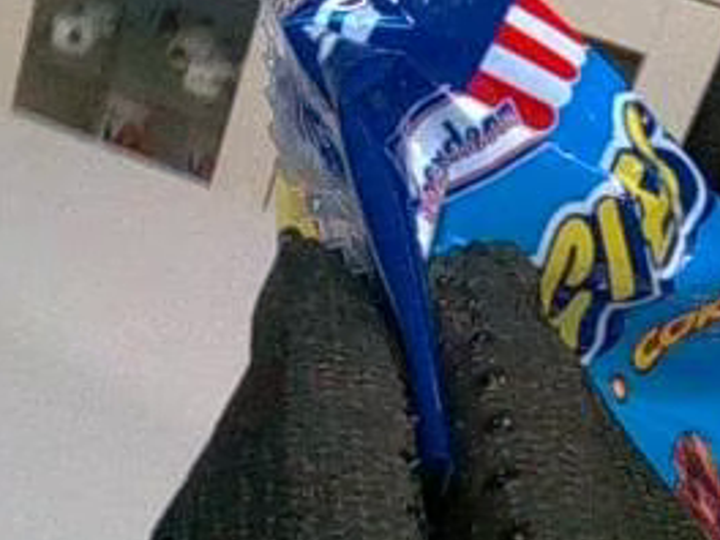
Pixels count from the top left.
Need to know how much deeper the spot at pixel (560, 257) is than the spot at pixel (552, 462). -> Along the optical axis, the spot at pixel (560, 257) is offset behind the spot at pixel (552, 462) by 5.1 cm.
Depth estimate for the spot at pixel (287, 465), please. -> From the viewpoint of this photo, the spot at pixel (287, 465) is 6.5 cm away.
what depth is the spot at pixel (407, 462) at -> The range from the camera to the spot at pixel (407, 462) is 6.8 cm.
